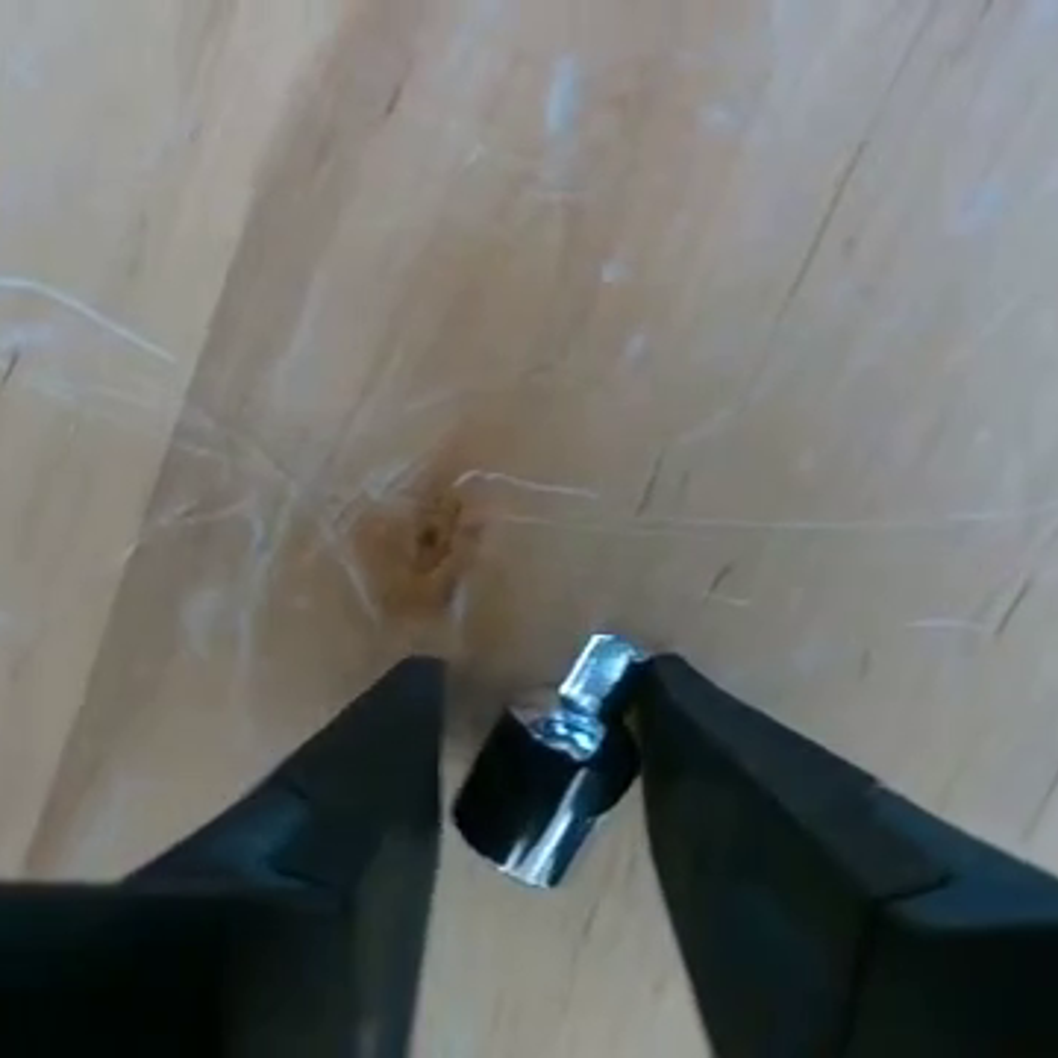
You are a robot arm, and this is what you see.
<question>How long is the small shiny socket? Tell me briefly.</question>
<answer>Physically, the small shiny socket is about 1 inch in length.</answer>
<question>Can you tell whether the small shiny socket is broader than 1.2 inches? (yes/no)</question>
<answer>no</answer>
